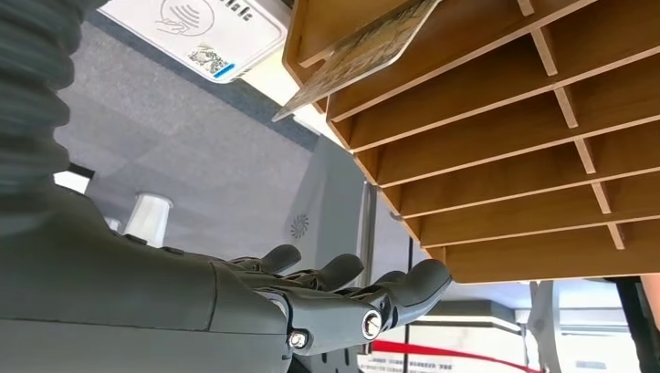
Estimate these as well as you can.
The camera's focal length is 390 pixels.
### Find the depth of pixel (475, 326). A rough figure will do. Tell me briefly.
Close to 419 cm.

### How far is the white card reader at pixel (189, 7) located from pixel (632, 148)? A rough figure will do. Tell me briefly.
About 22 cm, straight-line.

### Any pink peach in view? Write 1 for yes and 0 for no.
0

